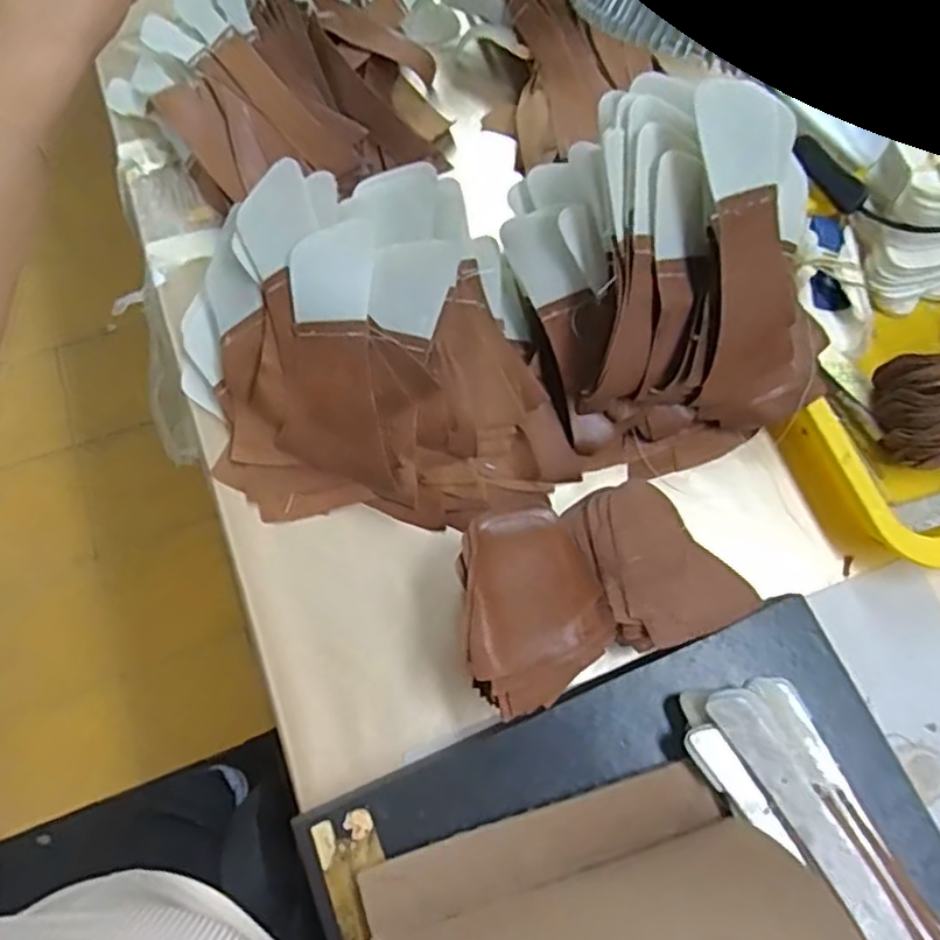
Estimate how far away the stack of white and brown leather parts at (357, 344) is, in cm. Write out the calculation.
Edges: (181, 344), (535, 344)
Real size ≈ 21.4 cm
Apparent size = 535 - 181 = 354 px
Focal length ≈ 730 px
Depth = focal length × real size / apparent size = 730 × 21.4 / 354 = 44.1 cm
